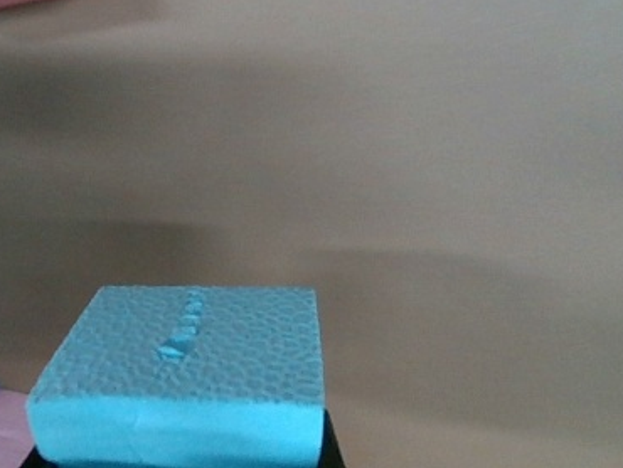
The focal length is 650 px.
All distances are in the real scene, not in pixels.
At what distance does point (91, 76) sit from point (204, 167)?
58 millimetres

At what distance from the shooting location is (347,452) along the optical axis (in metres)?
0.296

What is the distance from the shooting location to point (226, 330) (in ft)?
0.501

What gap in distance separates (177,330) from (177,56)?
5.15 inches

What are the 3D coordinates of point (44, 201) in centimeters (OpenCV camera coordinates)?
(-11.5, -1.4, 27.0)

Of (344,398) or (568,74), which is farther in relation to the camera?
(344,398)

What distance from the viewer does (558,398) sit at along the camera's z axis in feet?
0.906

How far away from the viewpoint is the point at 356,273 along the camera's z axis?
26.6 centimetres

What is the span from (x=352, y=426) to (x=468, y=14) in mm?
175

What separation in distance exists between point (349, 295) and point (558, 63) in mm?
115

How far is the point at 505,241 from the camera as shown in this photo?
0.256m

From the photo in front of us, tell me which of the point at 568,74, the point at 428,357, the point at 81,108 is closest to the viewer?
the point at 568,74

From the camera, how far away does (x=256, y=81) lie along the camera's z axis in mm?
243

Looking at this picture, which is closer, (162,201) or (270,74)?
(270,74)

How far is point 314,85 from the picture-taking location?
0.794ft

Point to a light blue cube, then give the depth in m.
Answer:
(177, 443), 0.125 m

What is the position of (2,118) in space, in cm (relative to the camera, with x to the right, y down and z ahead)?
(-13.0, -4.9, 25.9)

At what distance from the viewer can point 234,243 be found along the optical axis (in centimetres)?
26.6
